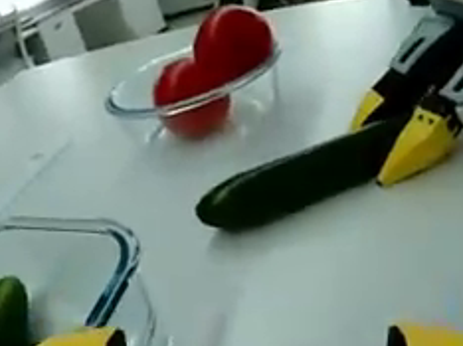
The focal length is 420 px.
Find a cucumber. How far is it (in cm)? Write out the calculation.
Pixel: (295, 180)
Edges: (200, 218), (392, 145)
Apparent size = √((392 − 200)² + (218 − 145)²) = 205 px
True size ≈ 13.2 cm
Depth = focal length × true size / apparent size = 420 × 13.2 / 205 = 27.0 cm
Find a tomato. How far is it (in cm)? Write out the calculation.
Pixel: (234, 42)
Edges: (208, 17), (257, 66)
Apparent size = √((257 − 208)² + (66 − 17)²) = 69 px
True size ≈ 5.7 cm
Depth = focal length × true size / apparent size = 420 × 5.7 / 69 = 34.7 cm
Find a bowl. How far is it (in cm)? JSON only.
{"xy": [133, 91], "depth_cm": 40.0}
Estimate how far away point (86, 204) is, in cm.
33.8
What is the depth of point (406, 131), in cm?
25.4
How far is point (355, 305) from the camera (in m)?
0.19
